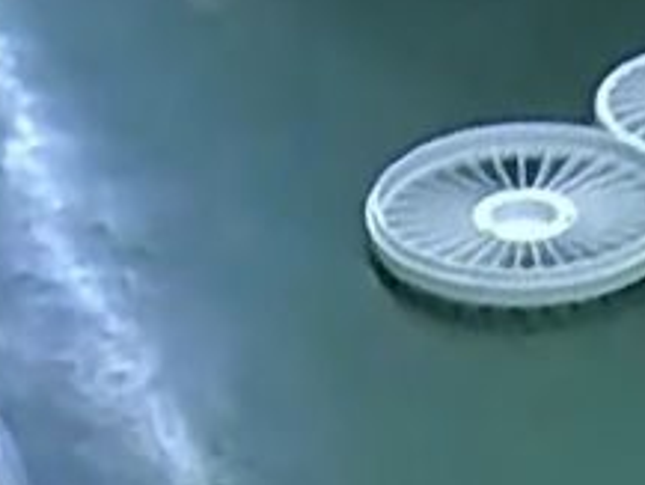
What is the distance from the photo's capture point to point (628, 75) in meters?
0.602

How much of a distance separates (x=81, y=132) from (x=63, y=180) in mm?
29

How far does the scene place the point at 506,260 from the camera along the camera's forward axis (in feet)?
1.626

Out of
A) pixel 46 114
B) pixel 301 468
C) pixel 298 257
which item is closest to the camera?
pixel 301 468

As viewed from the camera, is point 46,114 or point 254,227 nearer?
point 254,227

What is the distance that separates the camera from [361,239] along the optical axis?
1.797 feet

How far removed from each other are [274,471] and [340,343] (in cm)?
6.0

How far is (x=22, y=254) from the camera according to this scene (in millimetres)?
532

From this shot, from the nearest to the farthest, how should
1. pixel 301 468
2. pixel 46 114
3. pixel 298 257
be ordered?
1. pixel 301 468
2. pixel 298 257
3. pixel 46 114

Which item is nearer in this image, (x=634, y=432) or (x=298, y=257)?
(x=634, y=432)

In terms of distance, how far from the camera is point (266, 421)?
0.448m

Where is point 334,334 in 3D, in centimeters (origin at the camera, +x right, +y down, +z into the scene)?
(0.3, 2.5, 48.5)

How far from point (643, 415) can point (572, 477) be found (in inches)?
1.38

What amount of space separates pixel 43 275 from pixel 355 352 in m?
0.104

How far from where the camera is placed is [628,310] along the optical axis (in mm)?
490

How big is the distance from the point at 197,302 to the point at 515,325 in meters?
0.091

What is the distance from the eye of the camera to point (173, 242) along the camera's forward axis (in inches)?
21.34

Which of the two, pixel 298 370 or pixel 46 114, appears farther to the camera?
pixel 46 114

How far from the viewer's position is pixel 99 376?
0.473 metres

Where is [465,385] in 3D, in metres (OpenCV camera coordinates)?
(0.038, 0.037, 0.464)

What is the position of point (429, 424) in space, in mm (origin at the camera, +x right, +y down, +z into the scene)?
(27, 46, 445)

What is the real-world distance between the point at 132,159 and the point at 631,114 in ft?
0.543

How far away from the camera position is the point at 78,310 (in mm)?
506
